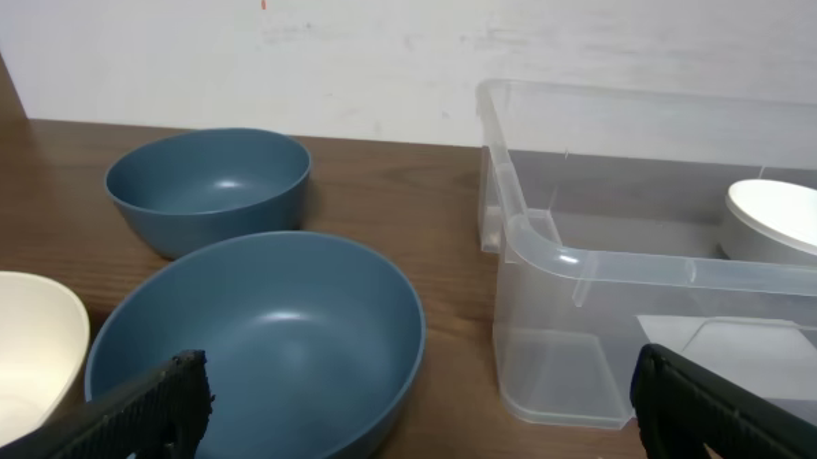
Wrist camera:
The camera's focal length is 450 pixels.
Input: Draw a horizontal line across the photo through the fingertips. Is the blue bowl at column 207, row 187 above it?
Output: yes
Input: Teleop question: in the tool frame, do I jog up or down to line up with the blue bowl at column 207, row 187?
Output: down
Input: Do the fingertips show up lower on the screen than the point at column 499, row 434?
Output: no
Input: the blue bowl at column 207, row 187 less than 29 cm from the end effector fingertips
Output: no
